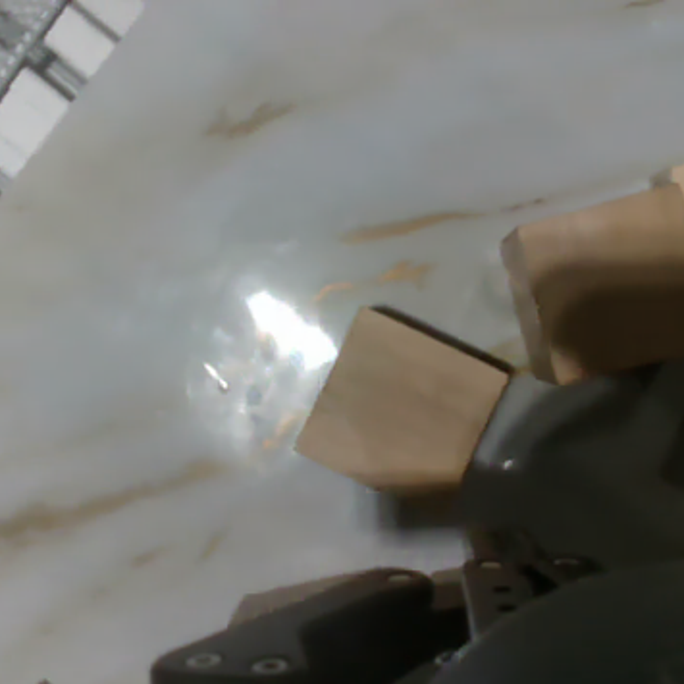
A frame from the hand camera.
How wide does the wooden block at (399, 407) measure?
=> Approximately 4.9 centimetres.
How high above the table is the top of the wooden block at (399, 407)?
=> It reaches 4.8 centimetres.
